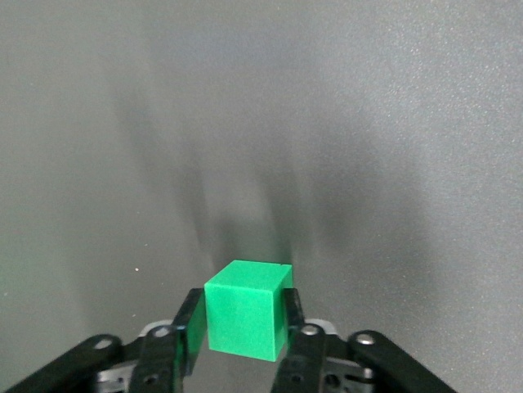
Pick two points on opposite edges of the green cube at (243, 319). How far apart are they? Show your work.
True span ~ 4.7 cm
Endpoints: (239, 355), (251, 261)
Span in pixels = sqrt((251 - 239)**2 + (355 - 261)**2) = 95 px
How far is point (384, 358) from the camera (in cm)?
9.9
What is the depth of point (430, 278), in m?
0.15
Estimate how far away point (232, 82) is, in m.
0.17
